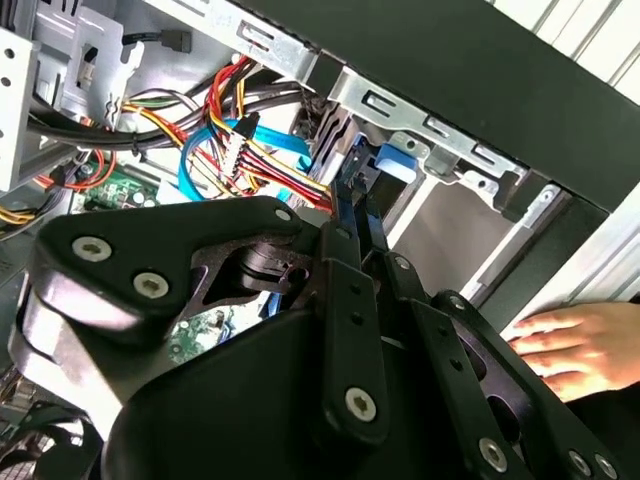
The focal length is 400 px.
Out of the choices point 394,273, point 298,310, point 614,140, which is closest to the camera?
point 298,310

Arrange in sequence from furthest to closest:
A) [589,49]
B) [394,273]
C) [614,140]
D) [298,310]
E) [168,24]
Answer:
[589,49] > [168,24] > [614,140] > [394,273] > [298,310]

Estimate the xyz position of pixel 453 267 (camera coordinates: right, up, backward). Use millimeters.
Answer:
(79, -17, -231)

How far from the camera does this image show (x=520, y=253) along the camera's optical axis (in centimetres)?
16.7

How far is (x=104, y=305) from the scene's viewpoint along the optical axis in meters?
0.065

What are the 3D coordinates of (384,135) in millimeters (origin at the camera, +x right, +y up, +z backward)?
(26, 41, -158)

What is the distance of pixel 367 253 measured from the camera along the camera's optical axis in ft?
0.430

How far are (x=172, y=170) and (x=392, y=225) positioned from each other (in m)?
0.206

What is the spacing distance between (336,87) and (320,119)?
133 mm

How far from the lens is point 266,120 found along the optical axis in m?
0.302

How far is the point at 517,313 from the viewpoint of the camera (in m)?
0.178

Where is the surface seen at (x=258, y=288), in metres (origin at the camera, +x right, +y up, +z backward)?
(-0.018, -0.015, -0.116)

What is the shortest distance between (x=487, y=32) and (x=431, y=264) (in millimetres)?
159

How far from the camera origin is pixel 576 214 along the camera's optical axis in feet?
0.512

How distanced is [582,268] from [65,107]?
0.446 m

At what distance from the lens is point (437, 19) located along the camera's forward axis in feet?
0.404

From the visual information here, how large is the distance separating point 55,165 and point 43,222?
11.3cm

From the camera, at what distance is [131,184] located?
308 mm

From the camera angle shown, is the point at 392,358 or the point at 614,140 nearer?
the point at 392,358

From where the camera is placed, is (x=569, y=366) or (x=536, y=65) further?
(x=569, y=366)

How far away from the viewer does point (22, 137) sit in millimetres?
150

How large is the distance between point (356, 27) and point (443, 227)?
0.167 m

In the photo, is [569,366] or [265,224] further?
[569,366]
